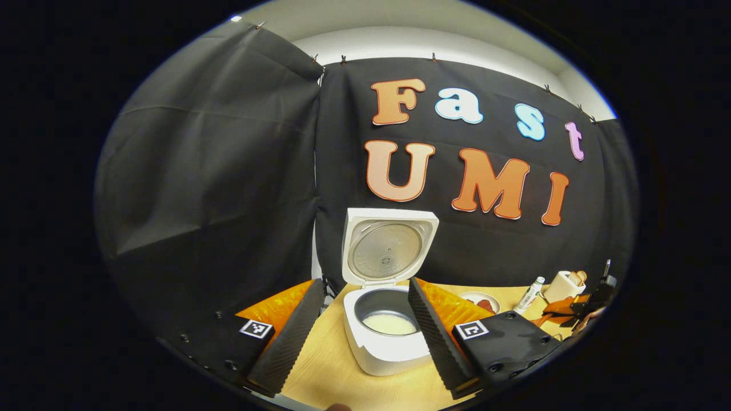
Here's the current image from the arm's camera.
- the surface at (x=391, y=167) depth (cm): 82.0
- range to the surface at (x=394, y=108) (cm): 75.8
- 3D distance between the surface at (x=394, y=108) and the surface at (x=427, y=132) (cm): 21.4
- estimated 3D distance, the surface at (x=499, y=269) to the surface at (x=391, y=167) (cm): 81.0
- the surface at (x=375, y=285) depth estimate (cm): 47.8
